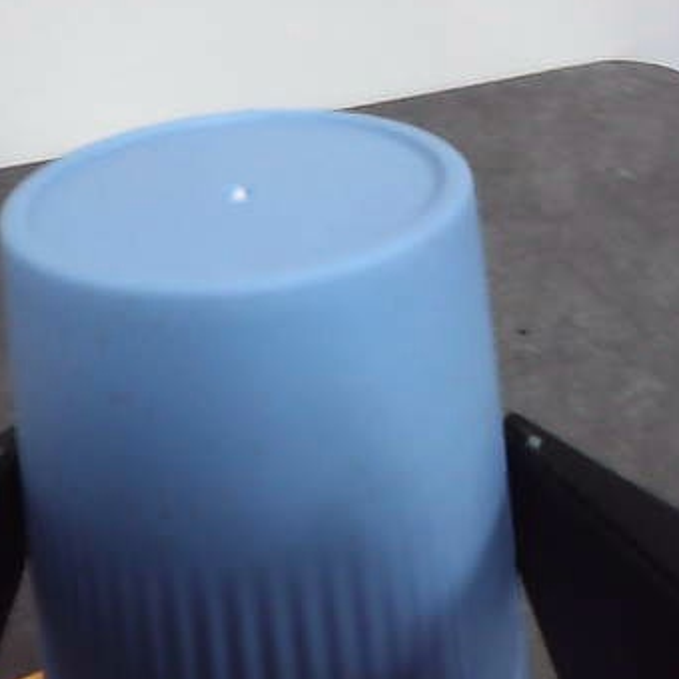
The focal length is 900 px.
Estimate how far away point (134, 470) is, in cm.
9.2
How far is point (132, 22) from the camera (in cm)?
59.0
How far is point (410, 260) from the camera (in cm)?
9.2
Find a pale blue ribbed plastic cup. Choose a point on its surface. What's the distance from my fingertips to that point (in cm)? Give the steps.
Where the fingertips would meet: pixel (268, 447), depth ~ 13.3 cm
Pale blue ribbed plastic cup: pixel (250, 342), depth ~ 8.7 cm
Forward = object depth - fingertip depth = 8.7 - 13.3 = -4.6 cm
Right of the fingertips ~ -0.2 cm
Down from the fingertips ~ -1.9 cm
Total distance = sqrt(forward**2 + right**2 + down**2) = sqrt((-4.6)**2 + (-0.2)**2 + (-1.9)**2) = 5.0 cm
